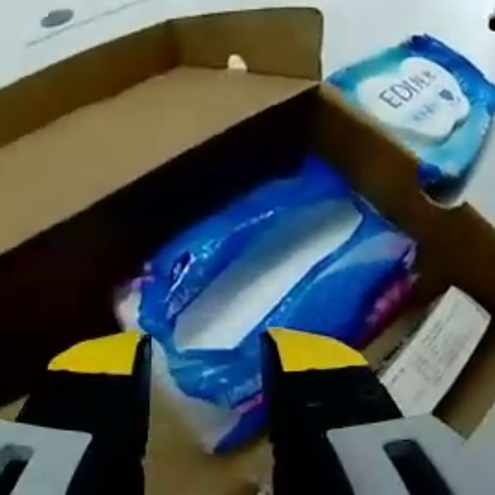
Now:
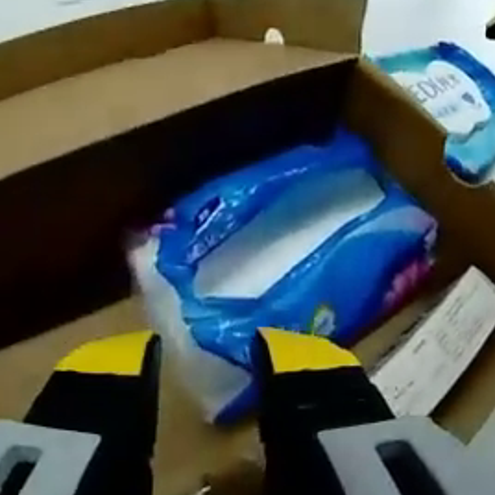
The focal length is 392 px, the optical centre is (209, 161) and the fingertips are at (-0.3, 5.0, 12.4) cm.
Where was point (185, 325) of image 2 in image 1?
[170, 375]
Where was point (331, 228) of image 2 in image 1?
[304, 266]
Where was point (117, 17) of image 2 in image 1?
[82, 59]
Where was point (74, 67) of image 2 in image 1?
[47, 115]
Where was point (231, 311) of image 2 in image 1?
[211, 360]
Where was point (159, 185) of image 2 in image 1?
[138, 236]
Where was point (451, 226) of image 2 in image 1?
[430, 244]
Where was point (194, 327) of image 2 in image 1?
[179, 377]
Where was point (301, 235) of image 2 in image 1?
[277, 273]
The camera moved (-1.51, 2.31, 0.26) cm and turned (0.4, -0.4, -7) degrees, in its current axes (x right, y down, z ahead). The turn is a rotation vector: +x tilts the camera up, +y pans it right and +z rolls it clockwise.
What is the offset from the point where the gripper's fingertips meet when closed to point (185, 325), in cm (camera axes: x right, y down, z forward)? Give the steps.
Match in image 1: (170, 375)
Lens distortion: too large to triangulate
Depth ≈ 13.7 cm
Right of the camera ≈ -0.9 cm
Down from the camera ≈ 6.1 cm
From the fingertips = (right, down, depth) - fingertips = (-0.9, 6.1, 13.7) - (-0.3, 5.0, 12.4) = (-0.6, 1.1, 1.3) cm
Between the fingers? maybe
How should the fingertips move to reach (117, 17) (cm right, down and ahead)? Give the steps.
Match in image 1: (82, 59)
Lens distortion: too large to triangulate
Depth ≈ 26.7 cm
Right of the camera ≈ -6.8 cm
Down from the camera ≈ -10.5 cm
From the fingertips = (right, down, depth) - fingertips = (-6.8, -10.5, 26.7) - (-0.3, 5.0, 12.4) = (-6.5, -15.5, 14.3) cm
Between the fingers? no
